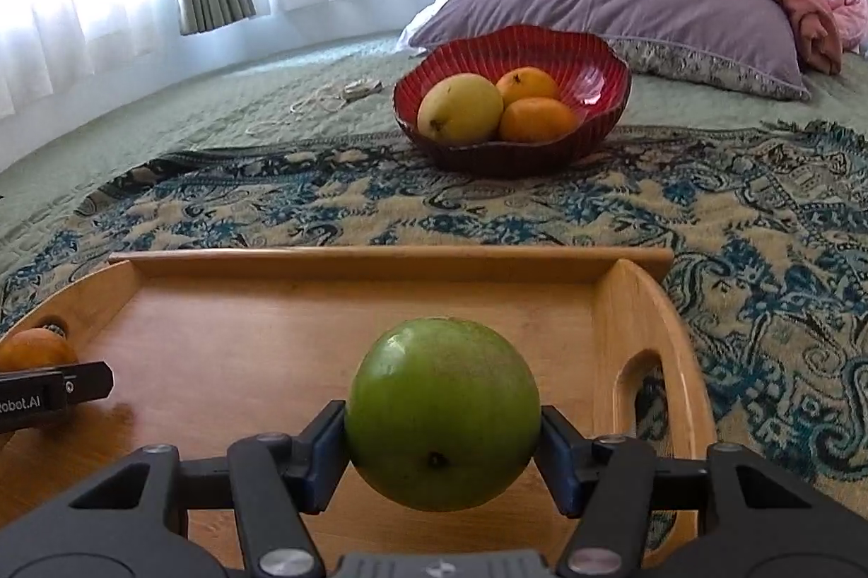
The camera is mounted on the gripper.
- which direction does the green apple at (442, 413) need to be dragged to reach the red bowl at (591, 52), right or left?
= right
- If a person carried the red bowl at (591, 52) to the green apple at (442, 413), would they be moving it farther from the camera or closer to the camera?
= closer
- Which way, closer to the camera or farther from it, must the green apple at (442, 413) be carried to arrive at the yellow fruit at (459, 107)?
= farther
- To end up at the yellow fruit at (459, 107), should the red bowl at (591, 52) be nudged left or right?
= left
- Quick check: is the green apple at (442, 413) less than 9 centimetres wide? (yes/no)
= yes
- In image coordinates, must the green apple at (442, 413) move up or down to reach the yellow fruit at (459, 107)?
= up
